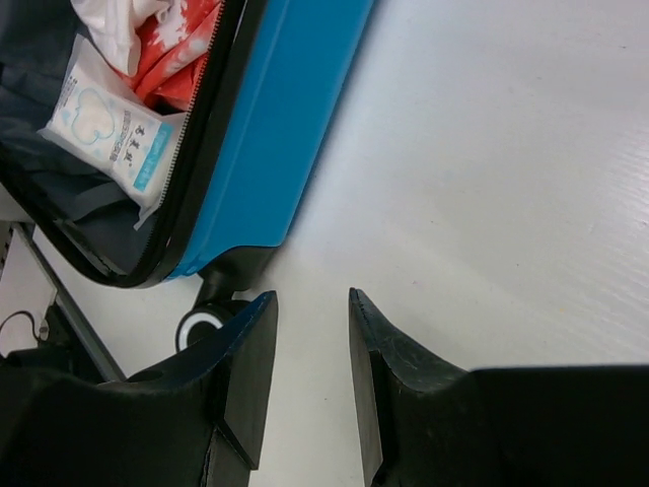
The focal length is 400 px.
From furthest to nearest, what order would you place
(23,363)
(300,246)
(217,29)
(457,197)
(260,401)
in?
1. (23,363)
2. (300,246)
3. (457,197)
4. (217,29)
5. (260,401)

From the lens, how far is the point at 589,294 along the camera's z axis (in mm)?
193

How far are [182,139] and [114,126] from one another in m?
0.178

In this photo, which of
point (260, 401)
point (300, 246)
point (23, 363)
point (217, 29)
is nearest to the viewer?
point (260, 401)

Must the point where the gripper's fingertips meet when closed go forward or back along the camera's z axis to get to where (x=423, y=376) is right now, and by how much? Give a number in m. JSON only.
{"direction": "back", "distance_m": 0.078}

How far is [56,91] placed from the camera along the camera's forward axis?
18.03 inches

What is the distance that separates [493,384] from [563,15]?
24.4cm

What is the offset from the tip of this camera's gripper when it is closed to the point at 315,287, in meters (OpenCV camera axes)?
(-0.002, 0.010, 0.141)

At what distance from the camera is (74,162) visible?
414mm

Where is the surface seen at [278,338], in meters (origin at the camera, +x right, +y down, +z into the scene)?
(-0.037, 0.071, 0.309)

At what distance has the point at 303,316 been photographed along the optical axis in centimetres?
29.6

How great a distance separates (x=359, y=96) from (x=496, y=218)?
12.7 centimetres

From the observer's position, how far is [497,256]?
8.63 inches

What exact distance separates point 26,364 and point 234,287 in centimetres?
32.7

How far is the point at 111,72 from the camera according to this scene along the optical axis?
1.122 feet

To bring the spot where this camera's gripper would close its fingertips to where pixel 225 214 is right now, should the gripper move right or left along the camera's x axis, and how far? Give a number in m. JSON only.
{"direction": "left", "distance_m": 0.054}

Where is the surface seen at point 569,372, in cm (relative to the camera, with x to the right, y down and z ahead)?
(2.0, 1.1, 3.3)

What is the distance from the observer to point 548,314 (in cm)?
20.3

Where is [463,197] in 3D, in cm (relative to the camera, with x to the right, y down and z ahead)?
(8.0, -2.8, 23.2)

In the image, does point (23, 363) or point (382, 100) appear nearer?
point (382, 100)

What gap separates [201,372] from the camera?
75mm

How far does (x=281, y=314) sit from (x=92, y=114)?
8.98 inches

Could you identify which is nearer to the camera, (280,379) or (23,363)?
(280,379)

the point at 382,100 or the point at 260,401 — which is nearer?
the point at 260,401

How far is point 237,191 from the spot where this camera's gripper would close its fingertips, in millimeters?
112

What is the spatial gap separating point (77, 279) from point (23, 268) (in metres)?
0.180

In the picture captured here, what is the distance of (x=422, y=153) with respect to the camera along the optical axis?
0.248 meters
